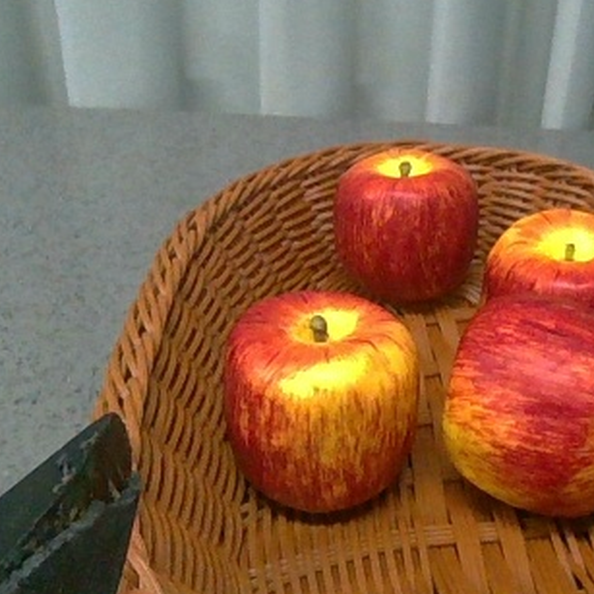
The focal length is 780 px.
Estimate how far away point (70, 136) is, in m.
0.604
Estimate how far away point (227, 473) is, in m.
0.269
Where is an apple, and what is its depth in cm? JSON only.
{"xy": [322, 366], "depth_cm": 23.8}
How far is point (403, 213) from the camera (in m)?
0.338
